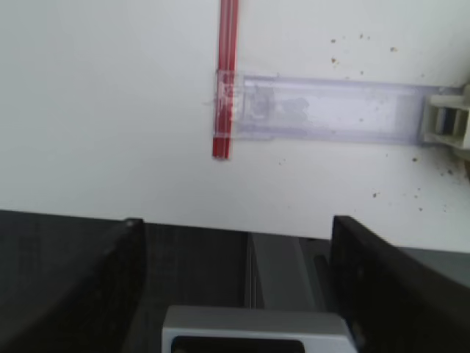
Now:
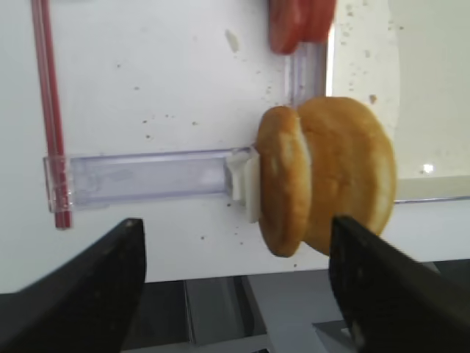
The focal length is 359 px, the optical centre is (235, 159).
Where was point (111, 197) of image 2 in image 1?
[279, 129]
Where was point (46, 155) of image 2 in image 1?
[216, 69]
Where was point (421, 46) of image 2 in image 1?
out of view
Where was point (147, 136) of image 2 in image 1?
[333, 60]
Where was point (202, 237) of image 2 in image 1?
[374, 194]
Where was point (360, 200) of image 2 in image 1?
out of view
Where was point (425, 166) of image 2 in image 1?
out of view
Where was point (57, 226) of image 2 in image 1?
[214, 155]
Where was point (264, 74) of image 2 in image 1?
out of view
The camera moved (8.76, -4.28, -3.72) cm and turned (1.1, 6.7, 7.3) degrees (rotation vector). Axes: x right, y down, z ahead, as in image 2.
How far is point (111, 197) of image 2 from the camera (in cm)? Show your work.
Same point in image 1: (279, 129)
Lens distortion: small
Corrected for the turn = (279, 129) rotated by (-1.1, -6.7, -7.3) degrees = (233, 133)
Disparity in x = 233 - 111 = 122 px
Pixels from centre = 233 - 235 = -2 px
Depth = (focal length · move right - pixels from centre · move ahead) / disparity = (359 · 8.76 - (-2) · (-3.72)) / 122 = (3144.84 - 7.44) / 122 = 3137.4 / 122 = 25.7 cm
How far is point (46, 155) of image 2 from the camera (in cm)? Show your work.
Same point in image 1: (216, 69)
Lens distortion: small
Corrected for the turn = (216, 69) rotated by (-1.1, -6.7, -7.3) degrees = (163, 81)
Disparity in x = 163 - 46 = 117 px
Pixels from centre = 163 - 235 = -72 px
Depth = (focal length · move right - pixels from centre · move ahead) / disparity = (359 · 8.76 - (-72) · (-3.72)) / 117 = (3144.84 - 267.84) / 117 = 2877 / 117 = 24.6 cm
